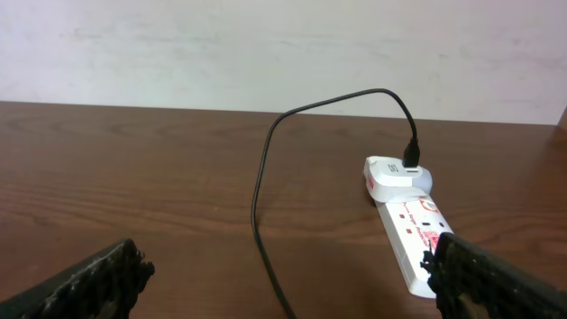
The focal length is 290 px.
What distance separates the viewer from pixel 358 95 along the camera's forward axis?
59.2cm

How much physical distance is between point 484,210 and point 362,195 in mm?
154

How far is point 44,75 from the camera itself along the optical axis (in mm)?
589

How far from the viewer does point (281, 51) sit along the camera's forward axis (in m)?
0.562

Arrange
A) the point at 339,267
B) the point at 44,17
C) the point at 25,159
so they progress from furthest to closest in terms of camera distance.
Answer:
the point at 44,17 → the point at 25,159 → the point at 339,267

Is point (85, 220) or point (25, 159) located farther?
point (25, 159)

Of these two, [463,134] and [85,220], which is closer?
[85,220]

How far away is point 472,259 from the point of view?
0.249 ft

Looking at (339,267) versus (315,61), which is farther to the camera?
(315,61)

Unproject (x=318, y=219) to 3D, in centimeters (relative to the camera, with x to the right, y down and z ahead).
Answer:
(4.1, 7.1, 34.6)

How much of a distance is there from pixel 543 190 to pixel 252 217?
40.9 cm

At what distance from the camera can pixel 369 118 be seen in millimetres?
600

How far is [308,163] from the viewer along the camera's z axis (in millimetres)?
448

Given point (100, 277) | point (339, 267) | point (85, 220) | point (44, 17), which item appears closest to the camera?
point (100, 277)

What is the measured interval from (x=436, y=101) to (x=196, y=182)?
0.510 metres

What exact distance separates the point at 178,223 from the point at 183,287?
0.086 m

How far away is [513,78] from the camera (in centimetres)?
58.4

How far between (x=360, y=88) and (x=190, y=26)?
35.1 cm

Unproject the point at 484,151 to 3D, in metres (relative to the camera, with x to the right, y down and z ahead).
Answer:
(0.342, -0.013, 0.496)

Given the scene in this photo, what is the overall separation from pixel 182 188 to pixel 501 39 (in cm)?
62.5

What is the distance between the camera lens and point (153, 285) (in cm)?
26.8

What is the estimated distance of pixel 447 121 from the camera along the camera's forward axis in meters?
0.609

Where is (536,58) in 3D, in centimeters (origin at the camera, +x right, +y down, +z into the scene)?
(48.8, -19.5, 56.2)
